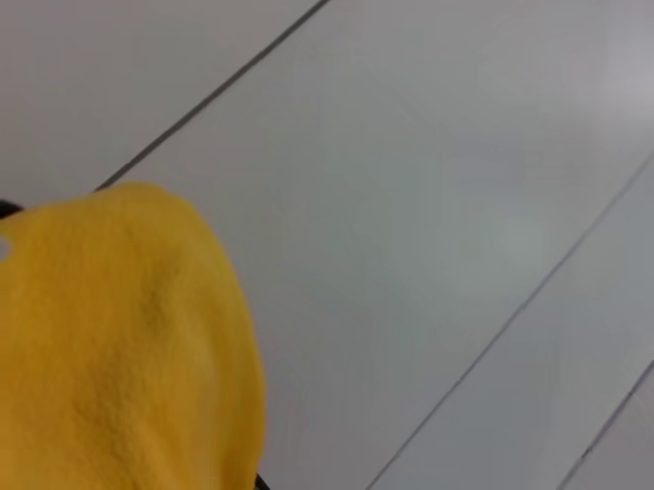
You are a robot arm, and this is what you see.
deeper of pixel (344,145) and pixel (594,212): pixel (594,212)
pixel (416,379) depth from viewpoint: 582mm
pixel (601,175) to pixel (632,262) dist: 182mm
